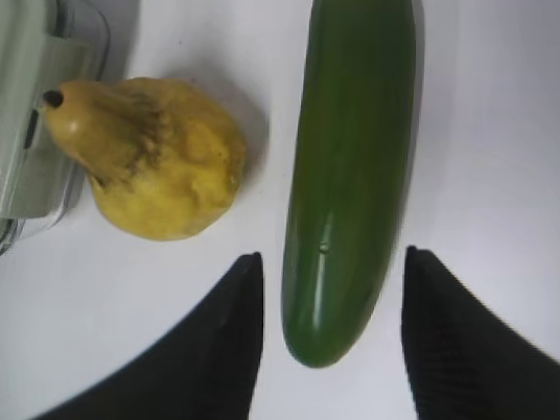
Estimate how far from the lens the lumpy pear @ x=158, y=155 is. Reply in plain English. 20.0 cm from the camera.
Sideways move to line up with the lumpy pear @ x=158, y=155, please. Reply in plain English. Looks like 6.6 cm to the left.
